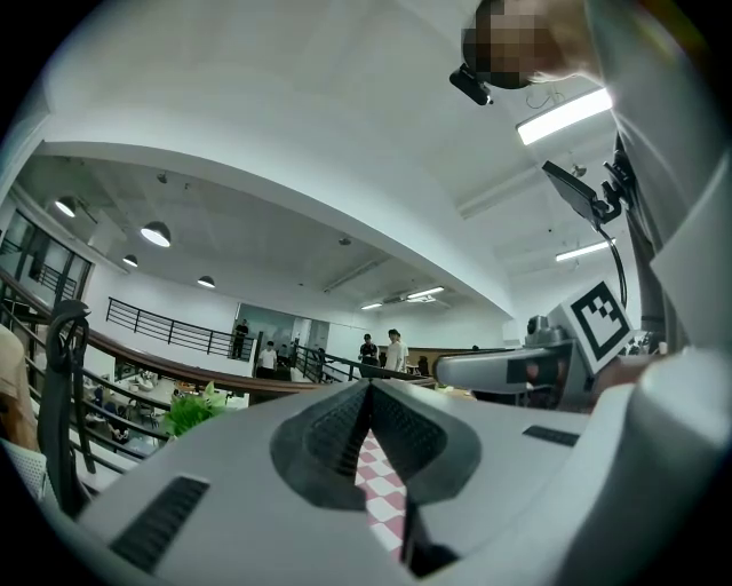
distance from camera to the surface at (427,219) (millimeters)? 1874 millimeters
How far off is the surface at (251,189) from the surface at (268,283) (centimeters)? 470.4 centimeters
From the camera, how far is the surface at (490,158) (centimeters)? 167.2 centimeters
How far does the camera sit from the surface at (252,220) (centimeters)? 305.7 centimeters
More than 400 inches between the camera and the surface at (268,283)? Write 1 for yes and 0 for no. 0
